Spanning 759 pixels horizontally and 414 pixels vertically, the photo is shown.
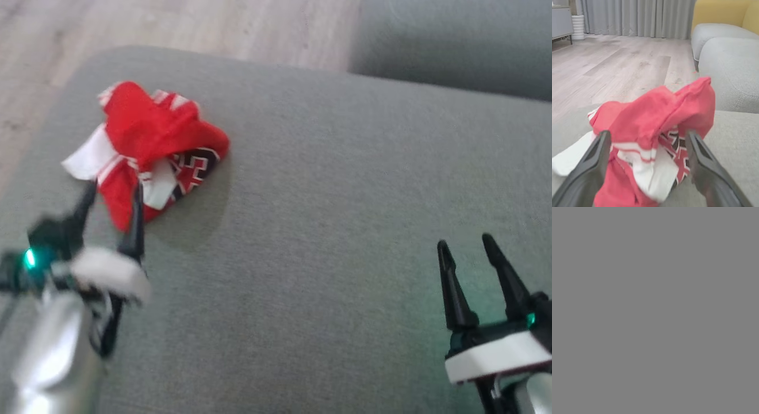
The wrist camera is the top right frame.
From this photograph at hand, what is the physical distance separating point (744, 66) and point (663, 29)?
295.3 centimetres

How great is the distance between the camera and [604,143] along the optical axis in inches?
3.66

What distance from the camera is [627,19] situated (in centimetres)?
349.1

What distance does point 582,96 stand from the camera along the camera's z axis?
1.282m

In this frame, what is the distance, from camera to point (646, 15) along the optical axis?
3428 millimetres

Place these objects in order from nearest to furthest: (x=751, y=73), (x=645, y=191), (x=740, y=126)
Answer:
(x=645, y=191), (x=740, y=126), (x=751, y=73)

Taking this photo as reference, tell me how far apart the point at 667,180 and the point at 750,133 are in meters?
0.216

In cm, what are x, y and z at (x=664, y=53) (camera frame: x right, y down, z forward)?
(11.3, -64.4, 248.2)

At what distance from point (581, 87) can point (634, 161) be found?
4.343ft

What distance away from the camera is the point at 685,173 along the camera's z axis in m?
0.226

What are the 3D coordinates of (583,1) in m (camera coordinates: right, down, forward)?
(-1.301, -1.829, 3.431)

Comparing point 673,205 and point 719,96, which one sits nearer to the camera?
point 673,205

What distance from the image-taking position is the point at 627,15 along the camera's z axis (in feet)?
11.371

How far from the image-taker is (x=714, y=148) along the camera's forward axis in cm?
28.7

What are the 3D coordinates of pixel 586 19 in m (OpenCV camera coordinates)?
(-1.289, -1.559, 3.559)

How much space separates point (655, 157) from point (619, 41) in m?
3.106

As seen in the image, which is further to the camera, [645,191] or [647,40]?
[647,40]

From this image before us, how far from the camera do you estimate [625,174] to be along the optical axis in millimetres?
212

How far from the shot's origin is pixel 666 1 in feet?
10.847

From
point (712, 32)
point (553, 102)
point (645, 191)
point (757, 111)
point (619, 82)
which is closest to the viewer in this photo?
point (645, 191)

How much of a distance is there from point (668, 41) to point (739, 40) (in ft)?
6.680

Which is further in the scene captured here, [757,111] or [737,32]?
[737,32]

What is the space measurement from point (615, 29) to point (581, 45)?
1100 mm
